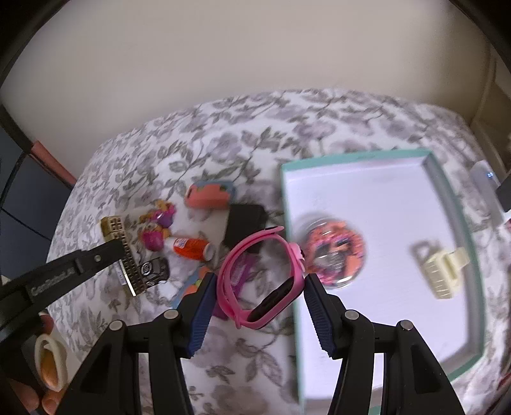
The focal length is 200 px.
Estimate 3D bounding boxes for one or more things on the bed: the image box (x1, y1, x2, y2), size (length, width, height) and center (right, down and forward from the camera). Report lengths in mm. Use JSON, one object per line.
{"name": "small orange bottle", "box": [165, 237, 215, 262], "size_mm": [70, 25, 19], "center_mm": [-87, 52, 240]}
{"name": "pink and purple figurine", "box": [139, 199, 176, 252], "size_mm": [75, 55, 36], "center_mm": [-141, 24, 263]}

